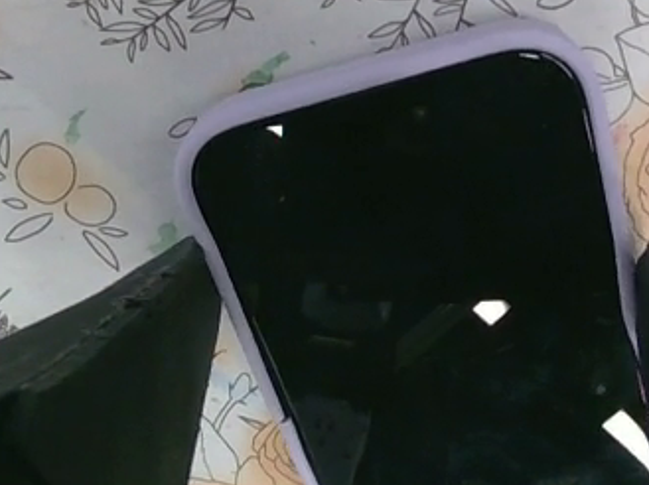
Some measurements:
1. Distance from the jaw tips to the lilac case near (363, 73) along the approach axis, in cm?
around 1.6 cm
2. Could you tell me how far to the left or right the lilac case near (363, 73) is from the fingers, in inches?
left 0.4 in
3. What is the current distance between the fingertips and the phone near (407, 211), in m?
around 0.014 m
